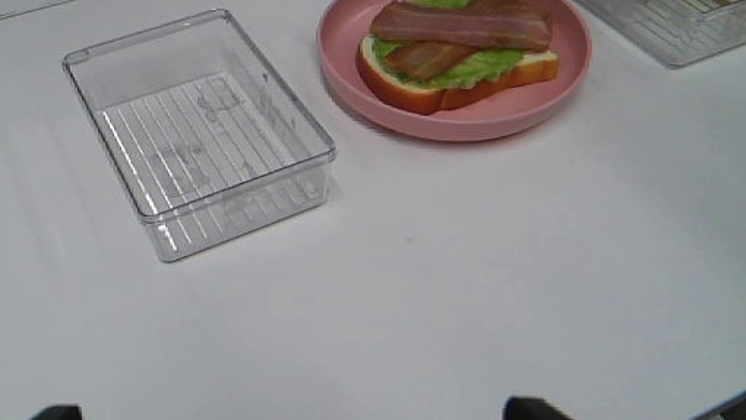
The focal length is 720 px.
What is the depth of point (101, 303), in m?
0.448
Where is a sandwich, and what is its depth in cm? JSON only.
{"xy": [436, 51], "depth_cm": 54.7}
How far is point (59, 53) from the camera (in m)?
0.620
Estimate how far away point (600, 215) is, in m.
0.479
